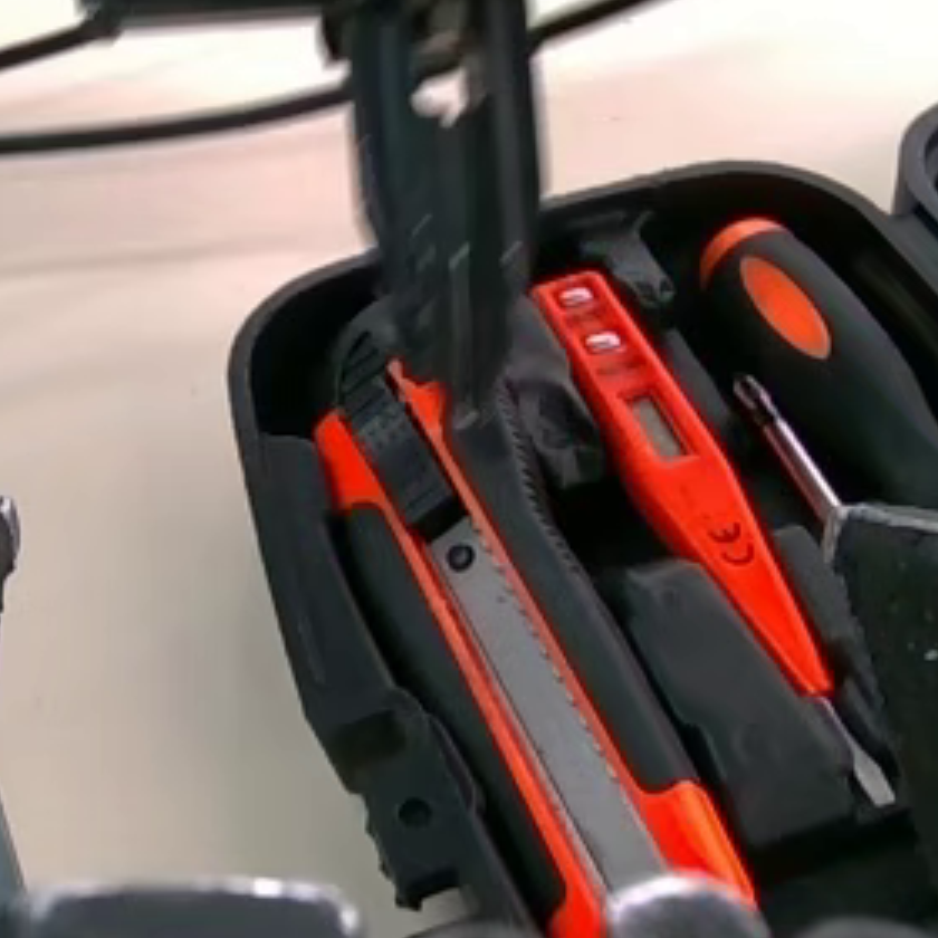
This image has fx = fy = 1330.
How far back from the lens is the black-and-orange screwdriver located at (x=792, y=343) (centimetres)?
Roughly 25.6cm.

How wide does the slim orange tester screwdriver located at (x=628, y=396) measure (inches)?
Roughly 0.7in.

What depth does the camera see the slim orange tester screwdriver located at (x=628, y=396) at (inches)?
Roughly 10.0in.

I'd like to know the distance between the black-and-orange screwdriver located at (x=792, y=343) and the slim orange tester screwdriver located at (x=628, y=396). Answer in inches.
Roughly 1.3in.

